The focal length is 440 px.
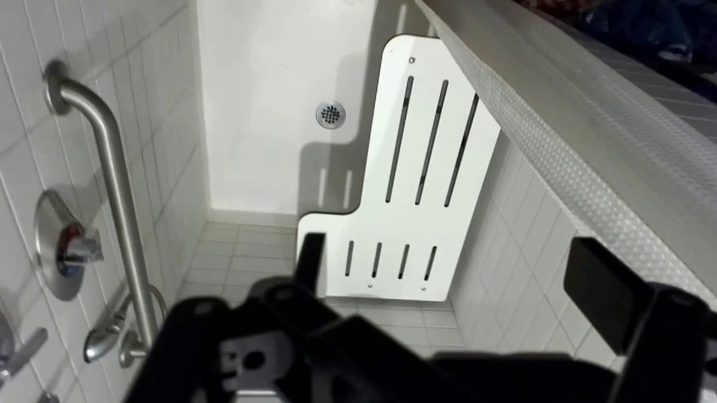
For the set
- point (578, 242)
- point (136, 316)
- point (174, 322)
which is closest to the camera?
point (174, 322)

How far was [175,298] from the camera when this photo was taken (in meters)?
1.376

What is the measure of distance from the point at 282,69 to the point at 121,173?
2.772ft

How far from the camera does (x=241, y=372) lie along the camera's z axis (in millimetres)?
112

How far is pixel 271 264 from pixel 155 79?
72.8 centimetres

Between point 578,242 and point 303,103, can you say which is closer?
point 578,242

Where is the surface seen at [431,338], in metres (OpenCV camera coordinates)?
(0.239, 0.446, 1.427)

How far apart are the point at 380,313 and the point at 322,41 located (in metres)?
0.925

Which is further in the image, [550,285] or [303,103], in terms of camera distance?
[303,103]

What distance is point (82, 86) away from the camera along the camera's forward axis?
706 mm

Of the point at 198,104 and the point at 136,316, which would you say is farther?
the point at 198,104

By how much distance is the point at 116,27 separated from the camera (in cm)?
86.7

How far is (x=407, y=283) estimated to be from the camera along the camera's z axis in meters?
1.487

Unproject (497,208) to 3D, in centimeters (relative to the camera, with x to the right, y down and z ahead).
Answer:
(42.1, 2.0, 132.2)

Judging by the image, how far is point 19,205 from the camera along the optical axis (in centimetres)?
62.3

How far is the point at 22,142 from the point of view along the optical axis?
0.620 metres

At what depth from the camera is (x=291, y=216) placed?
5.899ft

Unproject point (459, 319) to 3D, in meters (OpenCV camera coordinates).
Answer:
(0.357, 0.417, 1.547)

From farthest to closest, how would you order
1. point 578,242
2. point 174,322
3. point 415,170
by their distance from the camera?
point 415,170
point 578,242
point 174,322

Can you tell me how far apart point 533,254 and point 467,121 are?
0.398 meters

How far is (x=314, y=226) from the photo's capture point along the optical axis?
1.325 metres

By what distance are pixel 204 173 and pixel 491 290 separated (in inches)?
42.06

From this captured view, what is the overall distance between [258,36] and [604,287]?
148.0cm
